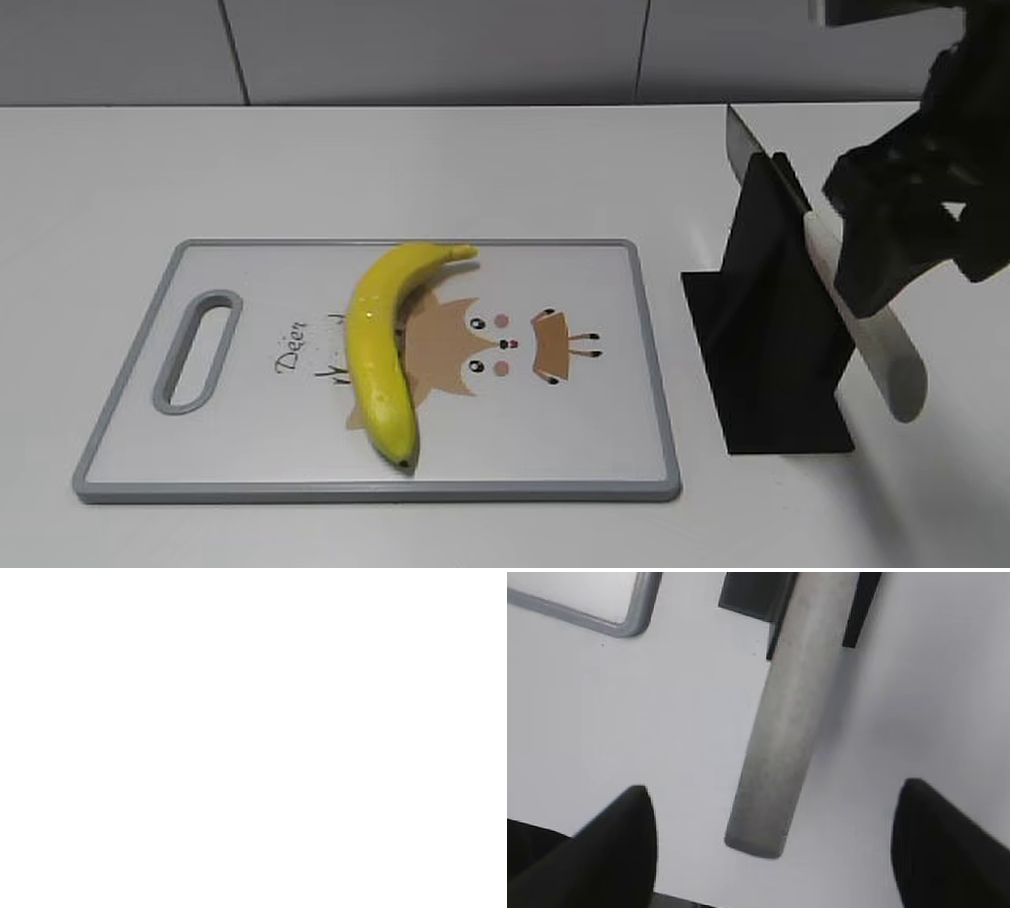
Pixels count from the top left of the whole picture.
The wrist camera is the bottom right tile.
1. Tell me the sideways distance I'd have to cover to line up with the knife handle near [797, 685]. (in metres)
Right 0.006m.
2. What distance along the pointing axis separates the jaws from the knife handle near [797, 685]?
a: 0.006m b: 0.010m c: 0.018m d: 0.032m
d
